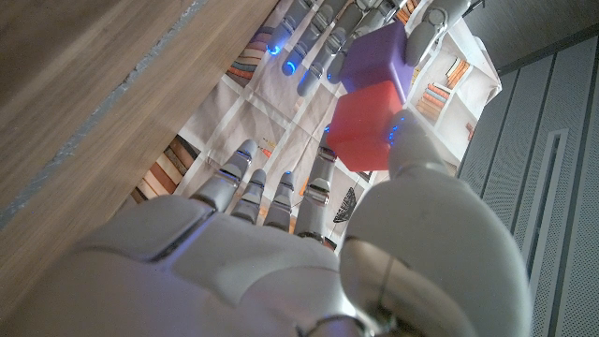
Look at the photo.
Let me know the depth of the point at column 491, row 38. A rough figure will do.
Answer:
161 centimetres
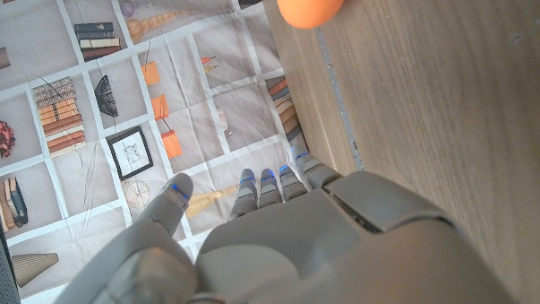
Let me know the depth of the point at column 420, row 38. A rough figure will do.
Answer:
15 centimetres
